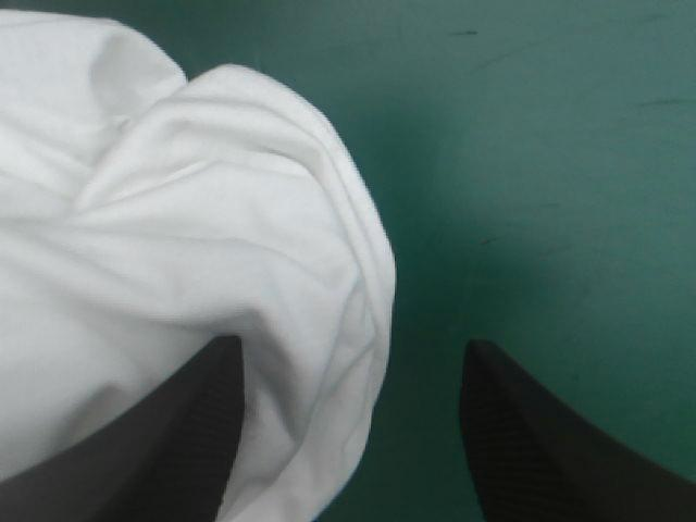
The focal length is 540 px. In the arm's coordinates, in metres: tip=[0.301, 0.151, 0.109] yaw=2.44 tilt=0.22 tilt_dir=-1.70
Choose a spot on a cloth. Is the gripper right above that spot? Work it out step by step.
Cloth: pixel (179, 212)
Going straight down, the gripper lands at: (357, 356)
Gap right in the image ≈ -0.040 m
Gap up in the image ≈ 0.037 m
Image right, in the arm's axes = (cos(yaw), sin(yaw)) = (cos(2.44), sin(2.44)) = (-0.764, 0.645)
Image up, in the arm's axes = (-sin(yaw), cos(yaw)) = (-0.645, -0.764)
Move = gap right × image right + gap up × image up = -0.040 × (-0.764, 0.645) + 0.037 × (-0.645, -0.764) = (0.007, -0.054) m
Goal = tip + move = (0.301, 0.151) + (0.007, -0.054) = (0.308, 0.097) m
Length of the move = √(0.007² + (-0.054)²) = 0.054 m
Lined up (within 0.02 m)? 0.054 ≥ 0.02, so no
